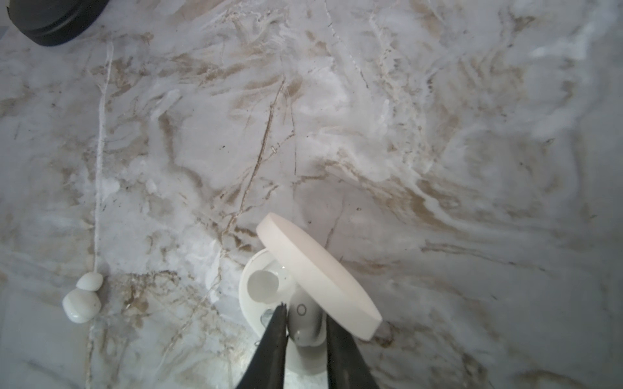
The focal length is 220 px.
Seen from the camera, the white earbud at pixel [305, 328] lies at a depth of 3 inches.
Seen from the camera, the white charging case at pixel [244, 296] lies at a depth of 4 inches.
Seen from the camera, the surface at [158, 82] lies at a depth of 7 inches.
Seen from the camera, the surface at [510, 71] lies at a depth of 5 inches.
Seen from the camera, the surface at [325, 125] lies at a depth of 5 inches.
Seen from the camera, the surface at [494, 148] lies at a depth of 5 inches.
